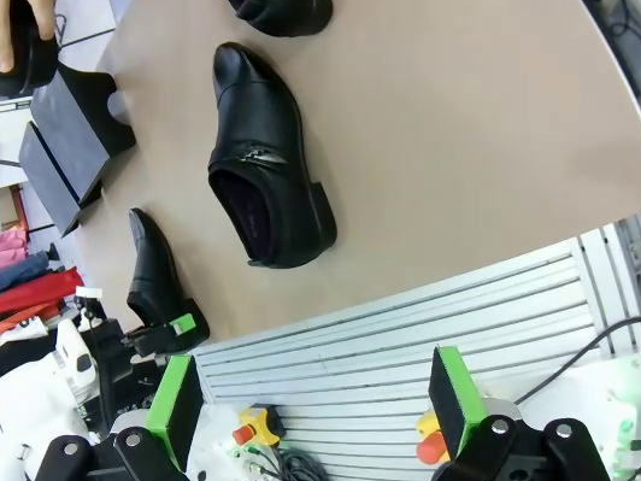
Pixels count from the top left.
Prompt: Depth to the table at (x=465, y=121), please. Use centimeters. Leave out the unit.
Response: 35.2

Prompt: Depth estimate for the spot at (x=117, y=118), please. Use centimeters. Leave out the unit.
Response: 71.8

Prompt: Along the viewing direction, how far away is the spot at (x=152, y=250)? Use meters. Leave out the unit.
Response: 0.711

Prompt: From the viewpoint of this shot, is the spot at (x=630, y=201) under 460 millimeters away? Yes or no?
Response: yes

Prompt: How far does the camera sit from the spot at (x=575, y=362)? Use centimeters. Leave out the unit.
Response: 45.9

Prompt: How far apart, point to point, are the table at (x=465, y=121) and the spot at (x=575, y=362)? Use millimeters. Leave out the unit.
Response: 331

